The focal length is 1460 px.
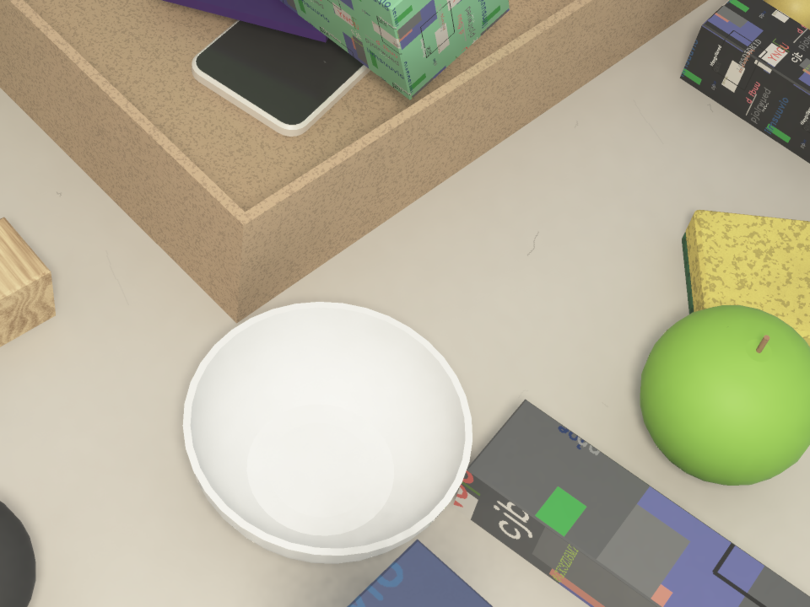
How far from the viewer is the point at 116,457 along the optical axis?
2.058 feet

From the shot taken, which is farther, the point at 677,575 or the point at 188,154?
the point at 188,154

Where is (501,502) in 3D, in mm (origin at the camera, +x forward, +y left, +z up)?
(606, -40, -83)

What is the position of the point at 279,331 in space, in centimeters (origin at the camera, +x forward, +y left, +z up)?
(63.3, 5.4, -1.2)

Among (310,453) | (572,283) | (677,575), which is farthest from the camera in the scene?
(572,283)

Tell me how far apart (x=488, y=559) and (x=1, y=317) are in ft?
0.770

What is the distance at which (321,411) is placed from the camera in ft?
2.127

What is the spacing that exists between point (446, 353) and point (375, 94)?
6.26 inches

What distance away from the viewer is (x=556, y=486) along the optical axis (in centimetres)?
60.7

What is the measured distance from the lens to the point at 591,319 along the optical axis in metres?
0.702

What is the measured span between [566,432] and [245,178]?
21.1 centimetres

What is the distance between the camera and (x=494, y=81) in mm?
699

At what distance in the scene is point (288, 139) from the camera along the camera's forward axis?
0.736 meters

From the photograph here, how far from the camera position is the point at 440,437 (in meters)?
0.626

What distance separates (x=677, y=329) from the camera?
63.6cm

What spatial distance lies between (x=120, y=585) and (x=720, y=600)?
0.243 m

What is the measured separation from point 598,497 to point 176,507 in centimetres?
17.7

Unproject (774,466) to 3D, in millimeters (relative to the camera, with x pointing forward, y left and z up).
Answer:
(620, -157, -69)

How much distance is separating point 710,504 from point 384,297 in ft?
0.585

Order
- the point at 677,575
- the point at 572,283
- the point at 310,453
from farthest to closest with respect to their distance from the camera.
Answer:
the point at 572,283
the point at 310,453
the point at 677,575

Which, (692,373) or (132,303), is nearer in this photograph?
(692,373)

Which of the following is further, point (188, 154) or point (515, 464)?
point (188, 154)

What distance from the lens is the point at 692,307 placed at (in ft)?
2.322
